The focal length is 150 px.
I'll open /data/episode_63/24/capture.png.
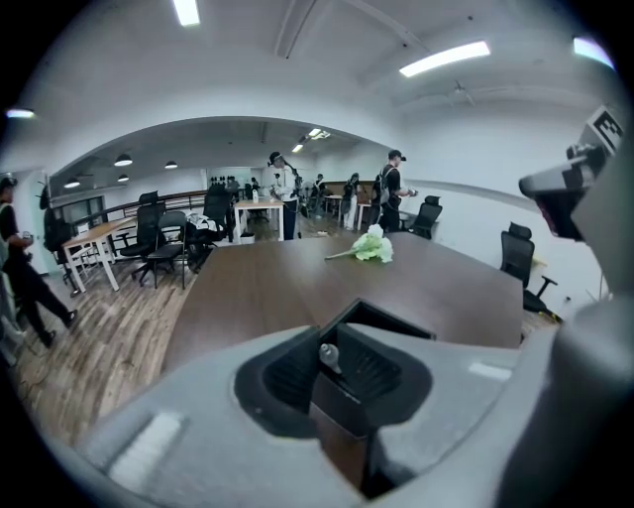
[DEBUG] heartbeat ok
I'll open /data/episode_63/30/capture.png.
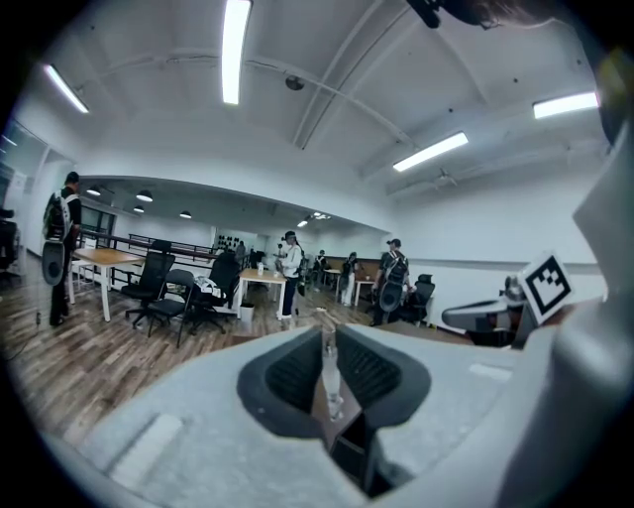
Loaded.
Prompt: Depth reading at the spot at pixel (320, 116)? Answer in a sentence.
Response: The spot at pixel (320, 116) has a depth from the camera of 191.3 cm.

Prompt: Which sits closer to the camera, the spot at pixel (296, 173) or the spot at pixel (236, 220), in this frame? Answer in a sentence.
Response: When the spot at pixel (296, 173) and the spot at pixel (236, 220) are compared by distance to the camera, the closer is the spot at pixel (296, 173).

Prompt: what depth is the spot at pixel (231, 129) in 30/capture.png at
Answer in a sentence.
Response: The distance from the camera to the spot at pixel (231, 129) in 30/capture.png comes out to 210.4 cm.

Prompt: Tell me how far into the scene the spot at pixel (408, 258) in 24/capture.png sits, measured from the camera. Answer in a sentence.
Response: The distance from the camera to the spot at pixel (408, 258) in 24/capture.png comes out to 60.8 cm.

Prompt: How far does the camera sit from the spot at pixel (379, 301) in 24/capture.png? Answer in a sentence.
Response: Relative to the camera, the spot at pixel (379, 301) in 24/capture.png sits at a depth of 35.6 cm.

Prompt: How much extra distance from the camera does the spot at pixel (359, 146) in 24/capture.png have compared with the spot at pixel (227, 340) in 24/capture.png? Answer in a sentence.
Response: How much farther the spot at pixel (359, 146) in 24/capture.png is than the spot at pixel (227, 340) in 24/capture.png from the camera: 393.2 cm.

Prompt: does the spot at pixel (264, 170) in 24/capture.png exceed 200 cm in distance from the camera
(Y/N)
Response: Y

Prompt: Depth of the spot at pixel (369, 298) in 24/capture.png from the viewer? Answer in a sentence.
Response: The camera is separated from the spot at pixel (369, 298) in 24/capture.png by 36.6 cm.

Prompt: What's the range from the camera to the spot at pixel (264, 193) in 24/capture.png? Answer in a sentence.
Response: The spot at pixel (264, 193) in 24/capture.png sits 442.6 cm from the camera.

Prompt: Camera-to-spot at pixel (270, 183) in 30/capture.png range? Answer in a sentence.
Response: From where the picture was taken, the spot at pixel (270, 183) in 30/capture.png is about 250.5 cm away.

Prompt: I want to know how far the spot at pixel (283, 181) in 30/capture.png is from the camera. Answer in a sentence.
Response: The distance between the lens and the spot at pixel (283, 181) in 30/capture.png is 260.7 cm.

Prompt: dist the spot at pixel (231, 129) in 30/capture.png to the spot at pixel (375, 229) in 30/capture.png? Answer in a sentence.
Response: The direct distance between the spot at pixel (231, 129) in 30/capture.png and the spot at pixel (375, 229) in 30/capture.png works out to 395.7 cm.

